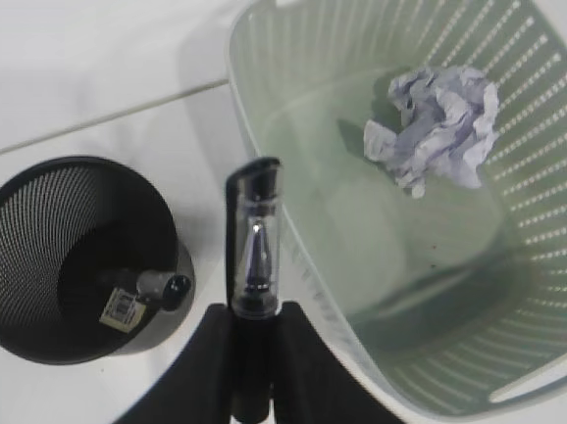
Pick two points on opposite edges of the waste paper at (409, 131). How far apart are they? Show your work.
Physical span: about 6.8 cm
Endpoints: (363, 133), (494, 130)
Apparent span = sqrt((494 - 363)^2 + (133 - 130)^2) = 131 px
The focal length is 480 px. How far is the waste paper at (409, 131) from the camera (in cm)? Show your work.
Depth = focal length * physical span / apparent span = 480 * 6.8 / 131 = 24.9 cm
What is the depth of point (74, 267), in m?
0.280
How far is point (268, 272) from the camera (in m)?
0.108
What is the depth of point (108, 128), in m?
0.310
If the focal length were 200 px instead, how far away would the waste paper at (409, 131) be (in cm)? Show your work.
Depth = focal length * physical span / apparent span = 200 * 6.8 / 131 = 10.4 cm
